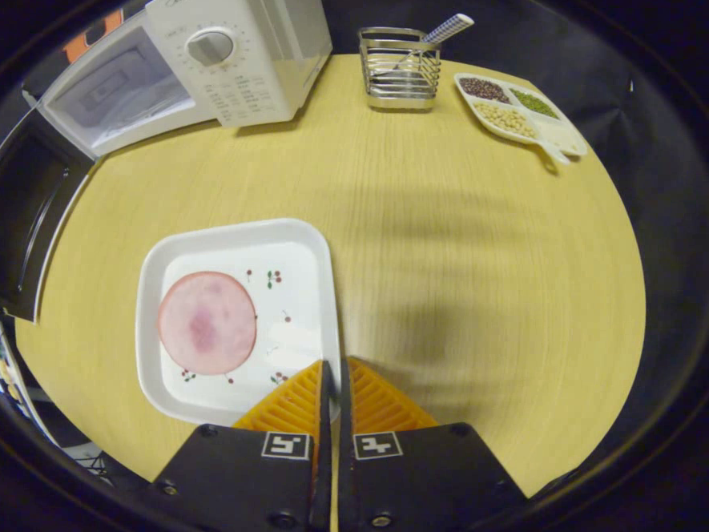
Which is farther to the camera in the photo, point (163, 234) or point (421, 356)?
point (163, 234)

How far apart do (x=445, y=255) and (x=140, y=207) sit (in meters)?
0.31

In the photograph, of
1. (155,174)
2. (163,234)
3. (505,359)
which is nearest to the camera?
(505,359)

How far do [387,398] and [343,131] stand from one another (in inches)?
9.70

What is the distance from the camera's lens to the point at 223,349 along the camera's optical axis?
150 mm

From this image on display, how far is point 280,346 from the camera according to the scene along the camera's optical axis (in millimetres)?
151

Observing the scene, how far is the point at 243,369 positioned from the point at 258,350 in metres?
0.02

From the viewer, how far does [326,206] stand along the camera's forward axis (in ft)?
0.62

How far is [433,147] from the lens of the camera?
20.4cm

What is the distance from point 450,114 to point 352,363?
0.937ft

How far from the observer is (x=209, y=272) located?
16.9 centimetres

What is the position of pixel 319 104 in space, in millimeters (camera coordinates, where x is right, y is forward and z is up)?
(-35, 238, 211)

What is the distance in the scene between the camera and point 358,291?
0.17 meters

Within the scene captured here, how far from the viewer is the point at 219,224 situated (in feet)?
0.62

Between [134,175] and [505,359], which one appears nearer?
[505,359]

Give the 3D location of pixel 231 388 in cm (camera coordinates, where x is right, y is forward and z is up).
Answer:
(-8.0, 14.0, -9.5)

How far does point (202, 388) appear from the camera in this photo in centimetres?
13.9

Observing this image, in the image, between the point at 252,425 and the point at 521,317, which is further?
the point at 521,317

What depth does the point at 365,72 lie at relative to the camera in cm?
22.6

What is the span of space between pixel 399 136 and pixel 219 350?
25.3 cm

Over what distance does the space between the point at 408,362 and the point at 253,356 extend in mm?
100

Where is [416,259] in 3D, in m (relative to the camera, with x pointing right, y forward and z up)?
(0.042, 0.170, 0.005)

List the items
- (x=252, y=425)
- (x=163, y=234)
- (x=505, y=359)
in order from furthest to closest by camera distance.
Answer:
(x=163, y=234), (x=505, y=359), (x=252, y=425)
